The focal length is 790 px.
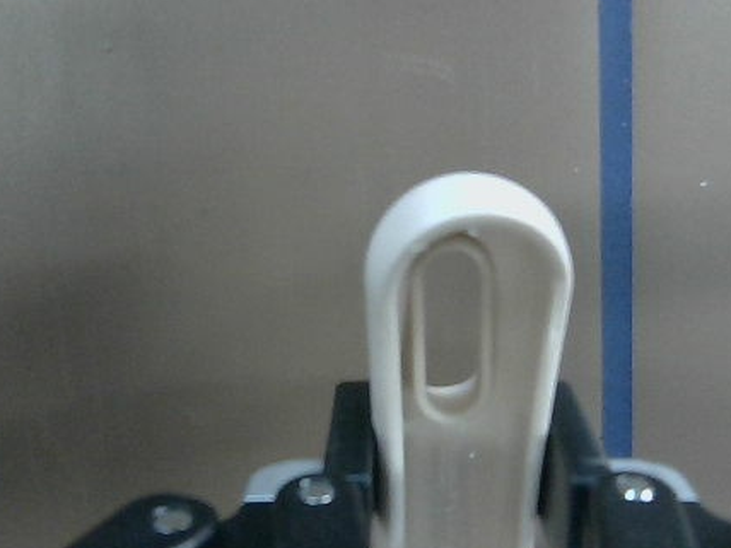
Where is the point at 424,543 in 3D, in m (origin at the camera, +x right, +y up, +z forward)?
(0.012, -0.055, 0.164)

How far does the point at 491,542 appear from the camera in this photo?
0.159 m

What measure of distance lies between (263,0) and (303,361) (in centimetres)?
9.8

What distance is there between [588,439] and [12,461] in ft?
0.533

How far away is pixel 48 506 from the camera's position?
224 millimetres

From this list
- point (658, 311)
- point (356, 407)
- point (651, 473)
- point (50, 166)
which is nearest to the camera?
point (651, 473)

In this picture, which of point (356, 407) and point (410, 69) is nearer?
point (356, 407)

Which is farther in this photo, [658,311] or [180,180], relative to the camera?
[658,311]

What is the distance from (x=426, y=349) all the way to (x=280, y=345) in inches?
1.62

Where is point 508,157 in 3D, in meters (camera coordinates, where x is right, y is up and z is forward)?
(0.040, 0.033, 0.220)

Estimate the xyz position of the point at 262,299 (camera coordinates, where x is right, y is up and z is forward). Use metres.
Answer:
(-0.028, -0.007, 0.220)

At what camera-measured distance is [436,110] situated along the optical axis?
0.216 metres

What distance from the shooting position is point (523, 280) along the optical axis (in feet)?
0.425

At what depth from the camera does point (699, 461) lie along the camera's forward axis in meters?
0.244

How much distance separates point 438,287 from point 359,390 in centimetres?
8.4

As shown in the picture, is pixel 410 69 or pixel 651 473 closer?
pixel 651 473

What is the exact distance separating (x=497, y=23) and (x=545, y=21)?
0.044 ft

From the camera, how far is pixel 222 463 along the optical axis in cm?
22.6

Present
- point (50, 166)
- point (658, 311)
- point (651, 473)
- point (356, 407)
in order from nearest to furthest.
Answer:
1. point (651, 473)
2. point (356, 407)
3. point (50, 166)
4. point (658, 311)

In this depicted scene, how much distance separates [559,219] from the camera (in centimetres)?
22.5

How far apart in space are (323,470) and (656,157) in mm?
154

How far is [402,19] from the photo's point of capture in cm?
21.1

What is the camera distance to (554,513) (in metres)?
0.134
